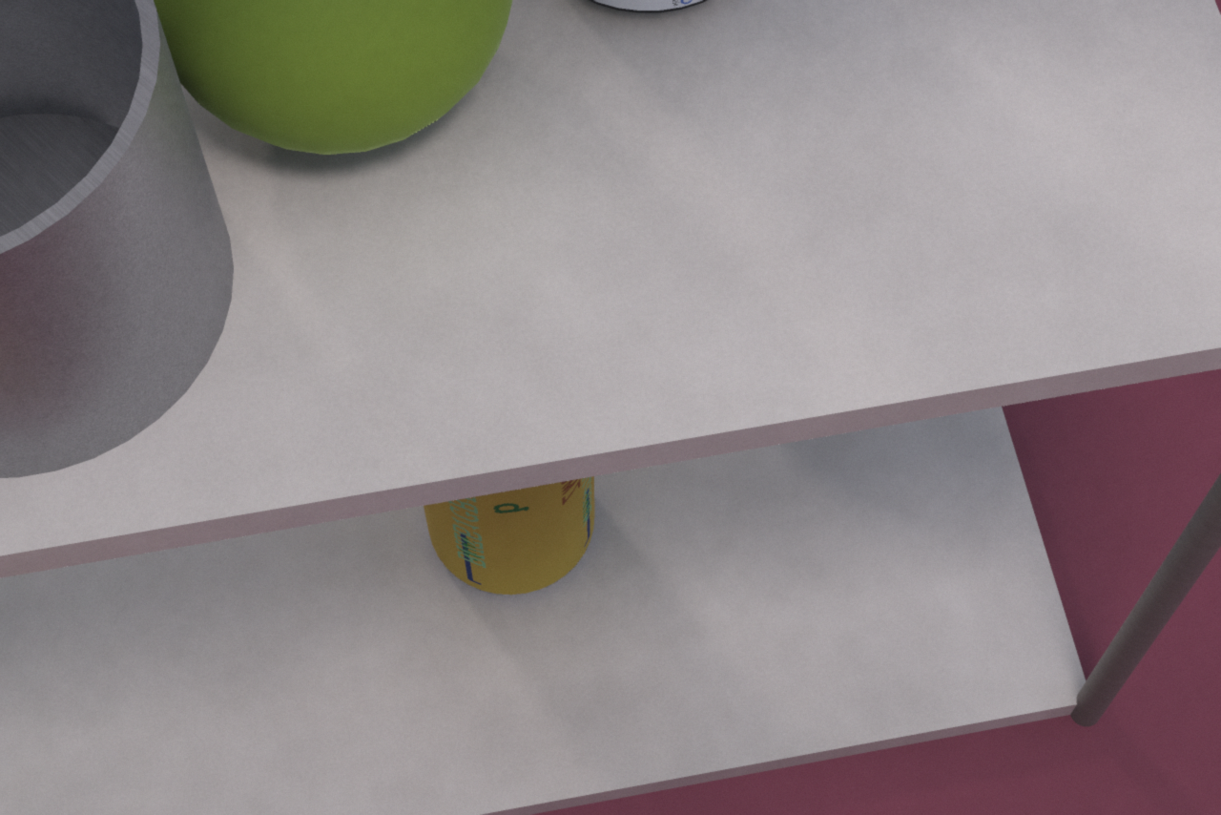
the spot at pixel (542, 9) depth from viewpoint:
44.4 centimetres
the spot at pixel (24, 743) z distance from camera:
61.7 centimetres
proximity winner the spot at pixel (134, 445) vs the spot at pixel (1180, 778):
The spot at pixel (134, 445)
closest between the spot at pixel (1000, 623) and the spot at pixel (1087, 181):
The spot at pixel (1087, 181)
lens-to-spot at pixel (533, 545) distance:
60.1 centimetres
